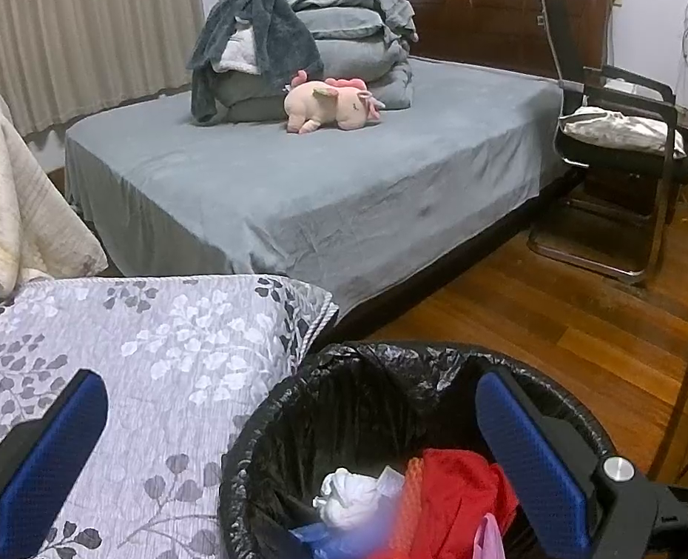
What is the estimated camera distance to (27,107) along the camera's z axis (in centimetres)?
196.8

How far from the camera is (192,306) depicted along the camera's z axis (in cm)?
56.9

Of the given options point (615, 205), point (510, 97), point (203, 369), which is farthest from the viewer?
point (615, 205)

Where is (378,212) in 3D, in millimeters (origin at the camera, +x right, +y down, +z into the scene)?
(82, -156, 1063)

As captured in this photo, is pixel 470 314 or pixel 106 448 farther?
pixel 470 314

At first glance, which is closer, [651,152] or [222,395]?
[222,395]

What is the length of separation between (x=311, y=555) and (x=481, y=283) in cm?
118.0

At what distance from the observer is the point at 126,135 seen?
60.75 inches

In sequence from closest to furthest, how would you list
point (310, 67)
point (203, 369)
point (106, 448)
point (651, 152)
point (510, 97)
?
point (106, 448) → point (203, 369) → point (651, 152) → point (310, 67) → point (510, 97)

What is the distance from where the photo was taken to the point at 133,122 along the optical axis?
1694 millimetres

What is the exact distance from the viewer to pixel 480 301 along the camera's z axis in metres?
1.34

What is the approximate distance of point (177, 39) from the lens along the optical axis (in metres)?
2.42

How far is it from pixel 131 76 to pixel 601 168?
99.29 inches

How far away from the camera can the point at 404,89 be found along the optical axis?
59.95 inches

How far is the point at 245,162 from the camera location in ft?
3.65

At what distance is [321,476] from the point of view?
458mm

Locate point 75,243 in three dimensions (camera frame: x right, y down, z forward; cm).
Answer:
(-51.8, -6.4, 77.1)

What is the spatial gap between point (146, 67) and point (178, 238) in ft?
6.59

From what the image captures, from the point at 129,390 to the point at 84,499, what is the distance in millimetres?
144

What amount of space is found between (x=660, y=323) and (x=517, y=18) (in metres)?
1.69

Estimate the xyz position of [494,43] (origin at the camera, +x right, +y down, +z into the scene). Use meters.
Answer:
(0.856, -1.258, 2.143)

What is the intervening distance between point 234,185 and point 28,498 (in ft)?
3.16
